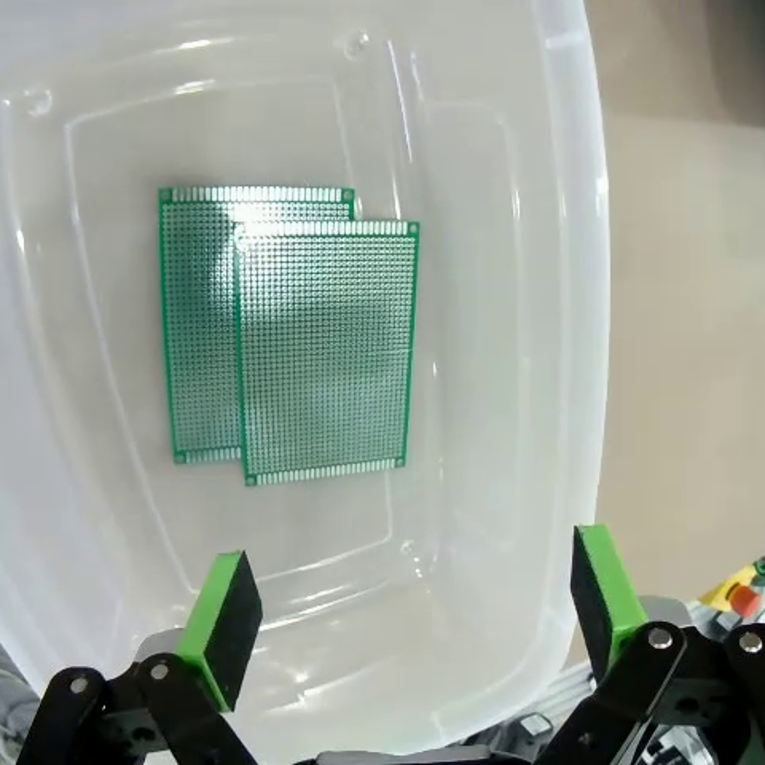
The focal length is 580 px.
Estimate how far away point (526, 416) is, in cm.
22.3
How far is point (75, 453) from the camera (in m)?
0.242
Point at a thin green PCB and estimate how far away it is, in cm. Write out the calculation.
Location: (325, 287)
Opposite edges: (239, 353), (410, 353)
Size in pixels = 410 - 239 = 171 px
True size ≈ 8.0 cm
Distance from the camera = focal length · true size / size in pixels = 580 · 8.0 / 171 = 27.1 cm
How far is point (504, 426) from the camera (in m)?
0.243
